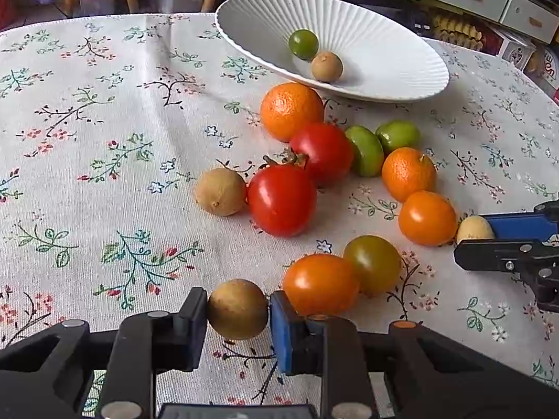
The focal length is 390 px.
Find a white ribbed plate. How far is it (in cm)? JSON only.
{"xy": [390, 66], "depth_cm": 32.4}
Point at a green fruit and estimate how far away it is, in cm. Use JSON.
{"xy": [367, 146], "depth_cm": 23.7}
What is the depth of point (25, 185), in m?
0.20
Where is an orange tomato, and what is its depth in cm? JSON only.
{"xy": [320, 283], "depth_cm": 16.4}
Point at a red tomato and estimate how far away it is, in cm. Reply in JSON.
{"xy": [282, 191], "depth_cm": 19.1}
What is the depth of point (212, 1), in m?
1.12
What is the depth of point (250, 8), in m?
0.33
